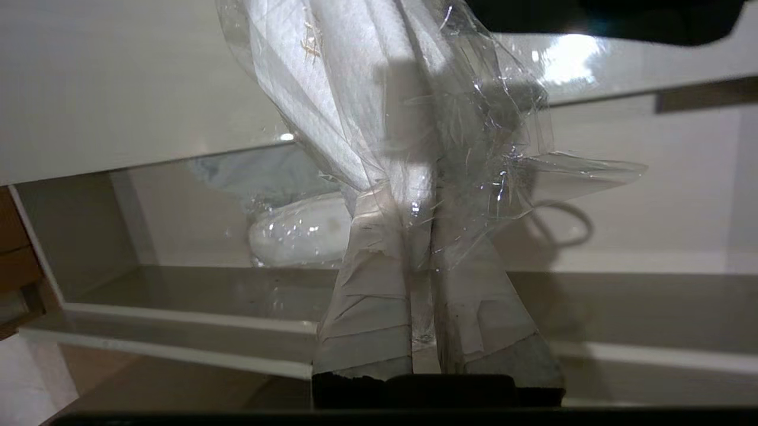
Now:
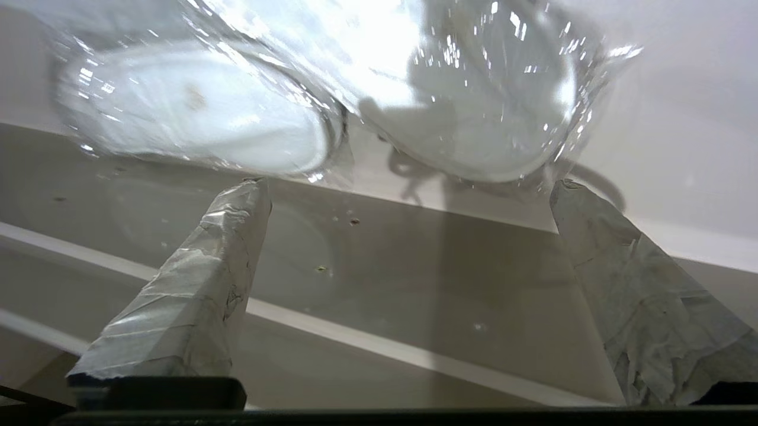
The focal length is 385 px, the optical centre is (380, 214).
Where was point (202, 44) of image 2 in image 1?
[344, 196]
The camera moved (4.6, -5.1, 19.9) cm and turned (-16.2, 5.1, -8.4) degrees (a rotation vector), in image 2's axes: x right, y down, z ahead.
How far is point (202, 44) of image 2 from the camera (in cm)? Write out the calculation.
Same point in image 1: (344, 196)
Lens distortion: small
With the camera's turn undone = (344, 196) rotated by (16.2, -5.1, 8.4) degrees = (317, 73)
Shift in x = 317 - 202 = 115 px
Pixels from centre = 317 - 380 = -63 px
Depth = (focal length * move right - pixels from centre * move ahead) / shift = (385 * 4.6 - (-63) * 19.9) / 115 = (1771 - (-1253.7)) / 115 = 3024.7 / 115 = 26.3 cm
